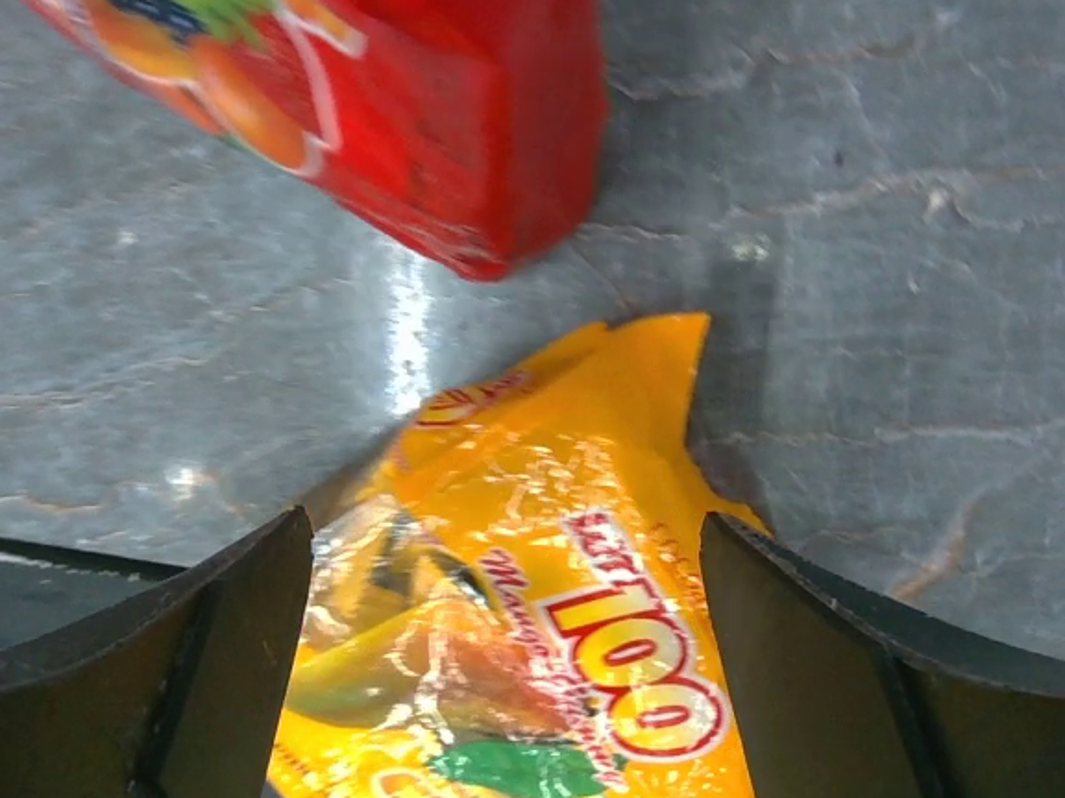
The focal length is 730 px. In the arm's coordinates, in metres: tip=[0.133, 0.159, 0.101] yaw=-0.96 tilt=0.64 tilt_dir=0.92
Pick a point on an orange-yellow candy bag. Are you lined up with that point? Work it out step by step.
Orange-yellow candy bag: pixel (507, 699)
Spot straight below the gripper: (526, 492)
Error right in the picture ≈ -0.005 m
Error up in the picture ≈ -0.058 m
Picture right, in the arm's axes = (cos(yaw), sin(yaw)) = (cos(-0.96), sin(-0.96)) = (0.574, -0.819)
Picture up, in the arm's axes = (-sin(yaw), cos(yaw)) = (0.819, 0.574)
Move = error right × picture right + error up × picture up = -0.005 × (0.574, -0.819) + (-0.058) × (0.819, 0.574) = (-0.050, -0.029) m
New position = tip + move = (0.133, 0.159) + (-0.050, -0.029) = (0.083, 0.130) m
Distance to move = √((-0.050)² + (-0.029)²) = 0.058 m
Lined up (within 0.02 m)? 0.058 ≥ 0.02, so no
